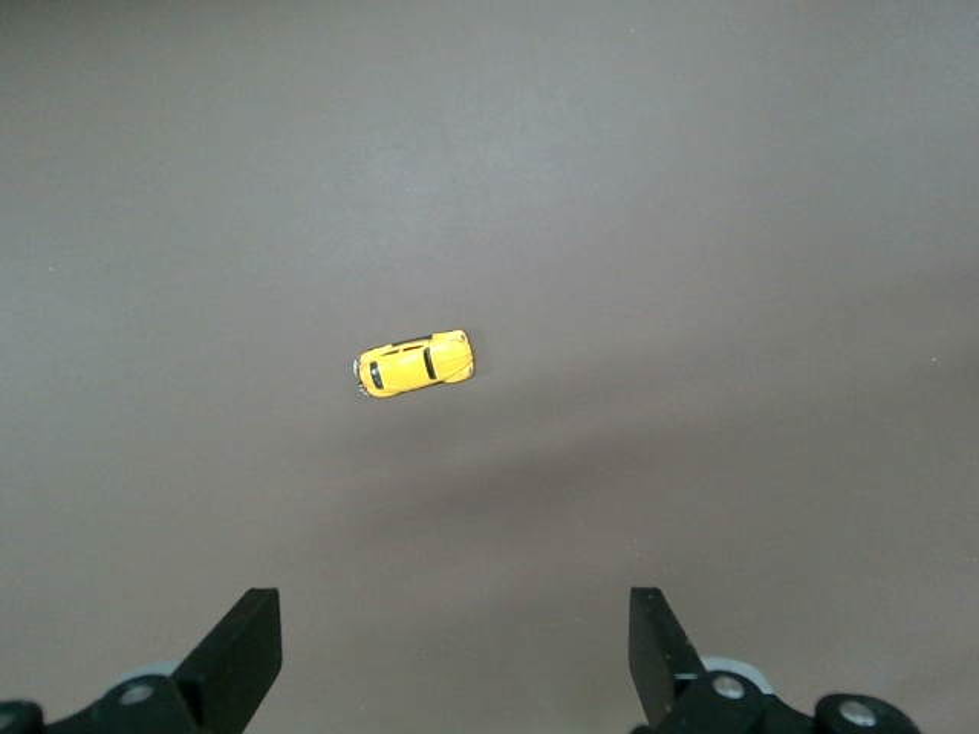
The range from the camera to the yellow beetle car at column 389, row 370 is 54cm.
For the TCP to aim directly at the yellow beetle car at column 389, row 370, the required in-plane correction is 8cm left and 3cm up.
